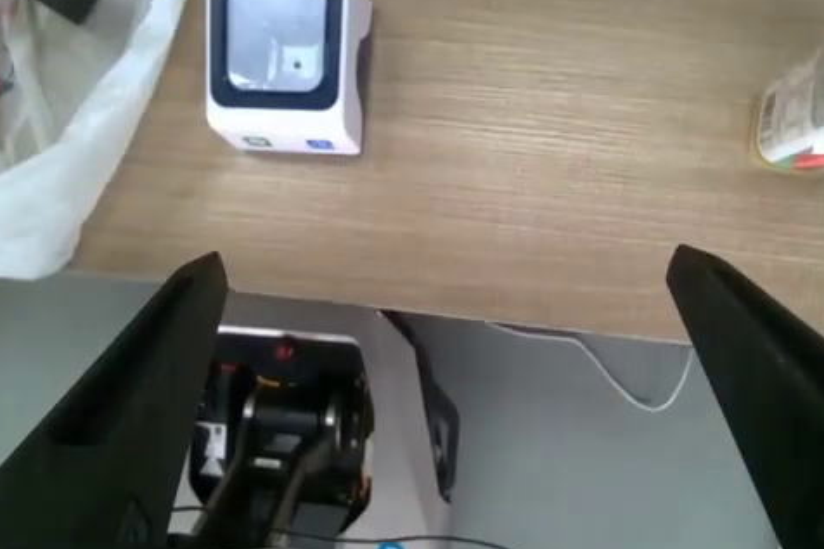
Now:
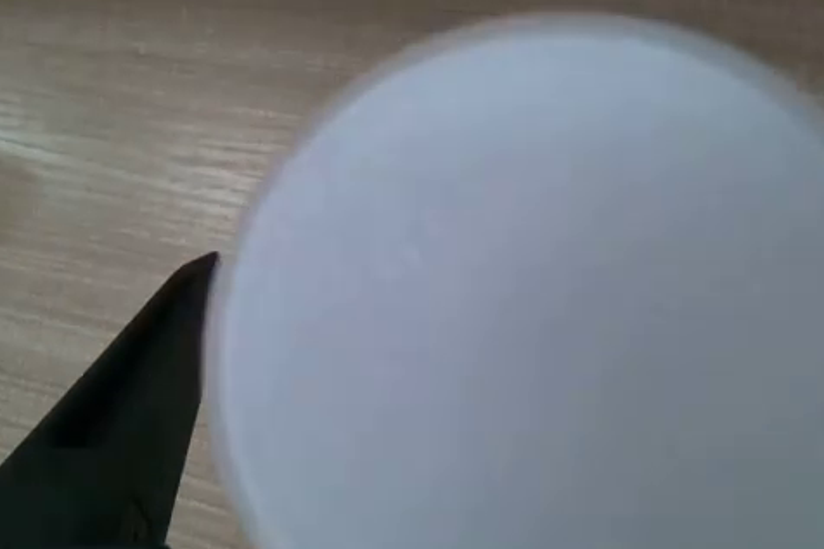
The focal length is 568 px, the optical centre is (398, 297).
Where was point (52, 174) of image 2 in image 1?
[446, 49]
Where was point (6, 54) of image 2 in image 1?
out of view
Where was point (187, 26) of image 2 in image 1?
out of view
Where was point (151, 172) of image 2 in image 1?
[512, 40]
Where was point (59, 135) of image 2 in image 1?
[444, 24]
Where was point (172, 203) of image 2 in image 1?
[530, 58]
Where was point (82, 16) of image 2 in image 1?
out of view
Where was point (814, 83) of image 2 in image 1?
out of view
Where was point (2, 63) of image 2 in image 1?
out of view
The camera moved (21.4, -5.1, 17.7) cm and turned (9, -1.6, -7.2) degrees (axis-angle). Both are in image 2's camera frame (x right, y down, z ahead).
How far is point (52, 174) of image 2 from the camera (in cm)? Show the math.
Same point in image 1: (446, 49)
Lens distortion: small
Without the rotation = (446, 49) rotated by (-9, 1.6, 7.2) degrees = (483, 157)
Parallax in x = 483 - 52 = 431 px
Pixels from centre = 483 - 398 = 85 px
Depth = (focal length * move right - pixels from centre * move ahead) / parallax = (568 * 21.4 - 85 * 17.7) / 431 = (12155.2 - 1504.5) / 431 = 10650.7 / 431 = 24.7 cm
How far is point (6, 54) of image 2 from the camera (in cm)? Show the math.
Same point in image 1: out of view, so can't triangulate
Estimated depth: about 26.0 cm
